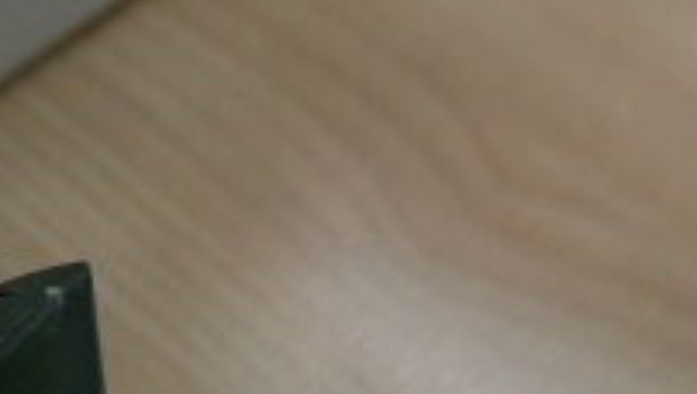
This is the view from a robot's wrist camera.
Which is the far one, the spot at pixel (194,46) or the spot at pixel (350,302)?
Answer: the spot at pixel (194,46)
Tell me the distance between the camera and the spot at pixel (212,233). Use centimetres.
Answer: around 15.4 cm
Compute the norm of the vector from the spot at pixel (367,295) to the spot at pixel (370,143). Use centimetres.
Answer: around 3.6 cm
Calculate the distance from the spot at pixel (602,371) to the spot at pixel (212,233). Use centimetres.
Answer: around 8.2 cm
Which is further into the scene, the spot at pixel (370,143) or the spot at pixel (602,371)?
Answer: the spot at pixel (370,143)
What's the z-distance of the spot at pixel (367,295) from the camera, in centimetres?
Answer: around 14.9 cm
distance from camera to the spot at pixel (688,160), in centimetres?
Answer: around 16.9 cm
